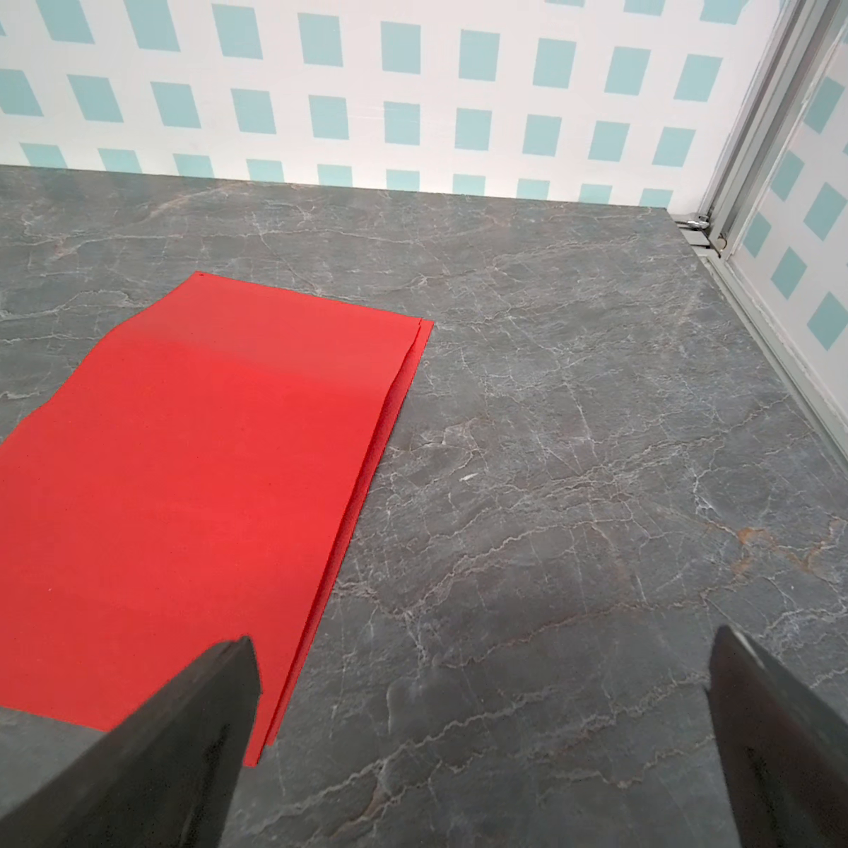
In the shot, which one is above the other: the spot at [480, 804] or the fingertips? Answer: the fingertips
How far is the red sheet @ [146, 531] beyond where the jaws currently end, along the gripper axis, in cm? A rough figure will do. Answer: 9 cm
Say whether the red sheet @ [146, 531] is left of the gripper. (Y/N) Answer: Y
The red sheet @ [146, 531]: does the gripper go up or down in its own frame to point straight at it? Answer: down
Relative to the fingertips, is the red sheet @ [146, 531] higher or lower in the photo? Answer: higher
